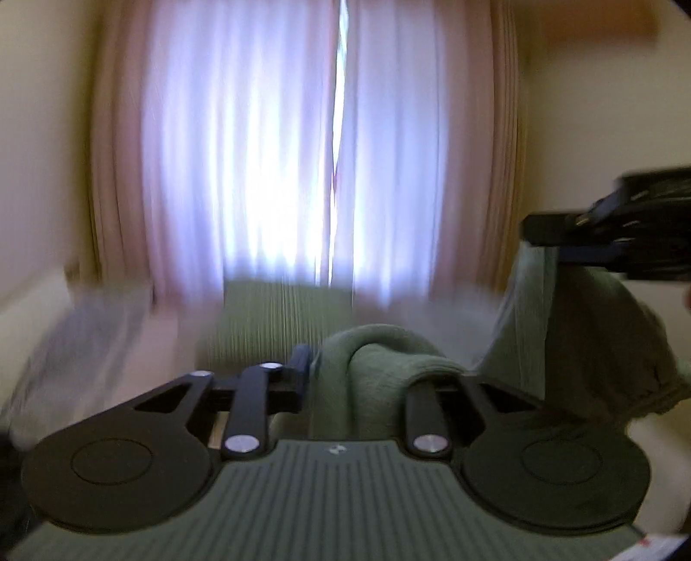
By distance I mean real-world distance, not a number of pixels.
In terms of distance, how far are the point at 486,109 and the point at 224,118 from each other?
1.57m

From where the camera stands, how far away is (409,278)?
2004 mm

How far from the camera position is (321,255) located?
1.87m

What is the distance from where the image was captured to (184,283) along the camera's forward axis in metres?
1.77

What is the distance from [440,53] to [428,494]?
2109 mm

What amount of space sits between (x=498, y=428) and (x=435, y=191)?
6.334 ft

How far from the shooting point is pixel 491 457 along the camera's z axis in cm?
5.2

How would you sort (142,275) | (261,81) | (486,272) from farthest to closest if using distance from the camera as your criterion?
(486,272), (142,275), (261,81)

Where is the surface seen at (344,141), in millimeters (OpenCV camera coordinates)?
(31, -722, 1657)

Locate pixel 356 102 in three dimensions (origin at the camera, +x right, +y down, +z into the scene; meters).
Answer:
(0.095, -0.929, 1.582)

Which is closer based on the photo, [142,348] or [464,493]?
[464,493]

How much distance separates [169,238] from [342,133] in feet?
3.72

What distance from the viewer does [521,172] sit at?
6.436ft

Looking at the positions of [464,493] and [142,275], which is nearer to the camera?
[464,493]

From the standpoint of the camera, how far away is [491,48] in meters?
1.57

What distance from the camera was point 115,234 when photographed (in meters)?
1.61

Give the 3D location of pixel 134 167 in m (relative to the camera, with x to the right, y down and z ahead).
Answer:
(-1.153, -0.605, 1.492)

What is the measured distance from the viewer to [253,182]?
5.471ft

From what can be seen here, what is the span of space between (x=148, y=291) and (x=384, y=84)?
1.71 m

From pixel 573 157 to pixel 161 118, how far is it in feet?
8.10

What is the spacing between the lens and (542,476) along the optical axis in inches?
1.73

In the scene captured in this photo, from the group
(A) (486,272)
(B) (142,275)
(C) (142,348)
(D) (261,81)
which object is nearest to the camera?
(C) (142,348)
